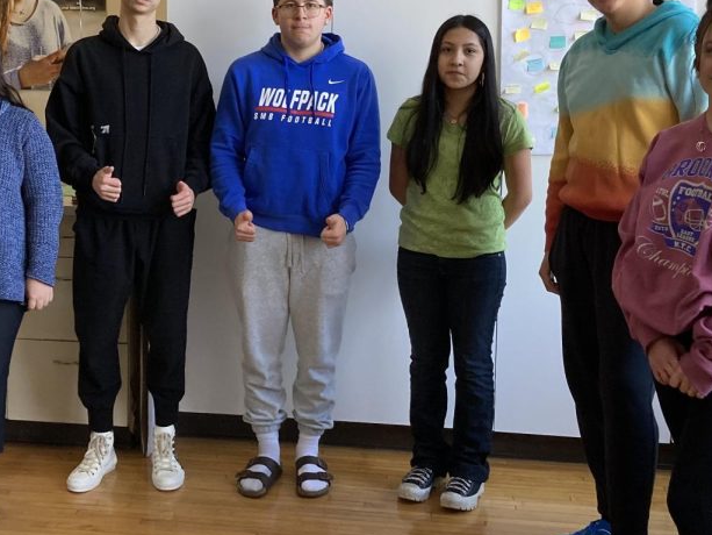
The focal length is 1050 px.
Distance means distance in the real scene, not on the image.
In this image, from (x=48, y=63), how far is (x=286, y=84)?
1.29 m

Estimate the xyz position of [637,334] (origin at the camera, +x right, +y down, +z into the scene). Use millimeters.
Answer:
(541, 128, 2080)

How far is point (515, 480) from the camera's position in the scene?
3339 mm

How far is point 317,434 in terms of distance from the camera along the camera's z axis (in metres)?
3.26

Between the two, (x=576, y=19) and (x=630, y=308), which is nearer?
(x=630, y=308)

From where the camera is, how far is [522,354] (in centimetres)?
342

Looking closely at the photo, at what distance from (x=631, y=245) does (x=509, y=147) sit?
36.0 inches

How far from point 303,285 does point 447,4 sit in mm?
987

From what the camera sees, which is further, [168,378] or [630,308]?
[168,378]

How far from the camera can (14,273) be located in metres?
2.75

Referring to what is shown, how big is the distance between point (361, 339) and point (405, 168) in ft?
2.20

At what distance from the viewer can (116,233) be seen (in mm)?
3063

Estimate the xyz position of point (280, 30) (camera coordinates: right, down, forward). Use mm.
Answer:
(-226, -707, 3101)

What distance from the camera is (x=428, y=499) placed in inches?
124

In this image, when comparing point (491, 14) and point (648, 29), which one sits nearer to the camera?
point (648, 29)

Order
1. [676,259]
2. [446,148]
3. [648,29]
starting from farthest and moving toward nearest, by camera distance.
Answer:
[446,148] → [648,29] → [676,259]

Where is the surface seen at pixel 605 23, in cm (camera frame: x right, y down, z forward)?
(57, -56, 244)

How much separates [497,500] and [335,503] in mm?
483

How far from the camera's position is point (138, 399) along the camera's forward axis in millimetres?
3437

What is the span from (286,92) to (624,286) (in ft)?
4.34

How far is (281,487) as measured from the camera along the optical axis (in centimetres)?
321

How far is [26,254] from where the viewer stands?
280 cm

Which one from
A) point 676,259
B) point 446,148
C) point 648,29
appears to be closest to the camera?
point 676,259
